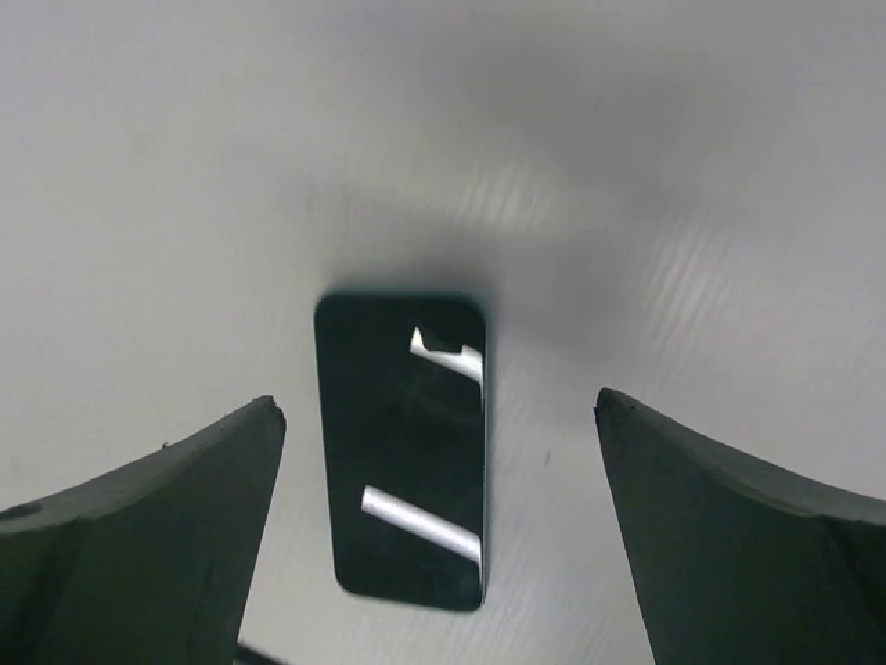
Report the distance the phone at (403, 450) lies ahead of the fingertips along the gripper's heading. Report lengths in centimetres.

3.0 centimetres from the fingertips.

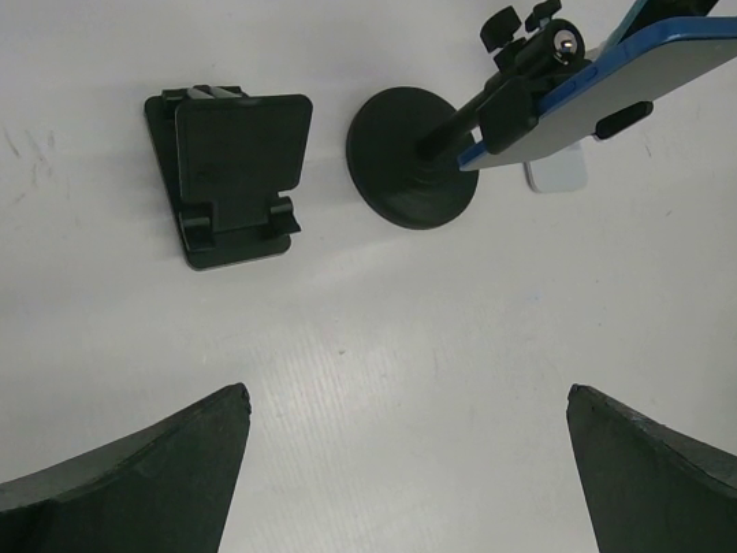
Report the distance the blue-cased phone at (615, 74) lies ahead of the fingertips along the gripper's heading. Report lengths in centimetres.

13.0 centimetres from the fingertips.

